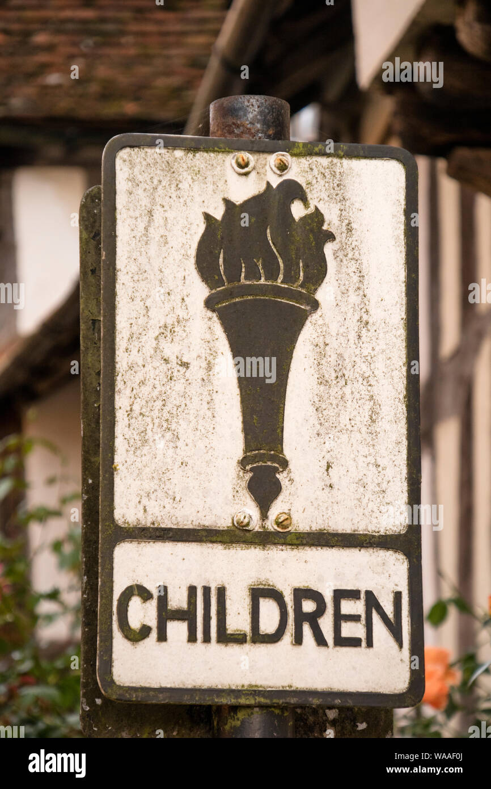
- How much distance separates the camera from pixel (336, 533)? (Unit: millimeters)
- 1271 mm
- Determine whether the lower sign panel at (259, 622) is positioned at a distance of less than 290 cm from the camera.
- yes
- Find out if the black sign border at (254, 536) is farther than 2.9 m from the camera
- no
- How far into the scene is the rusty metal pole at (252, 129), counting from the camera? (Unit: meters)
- 1.373 m
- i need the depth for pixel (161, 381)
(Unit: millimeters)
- 1279 mm
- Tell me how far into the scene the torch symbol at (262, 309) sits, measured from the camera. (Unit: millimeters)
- 1296 mm
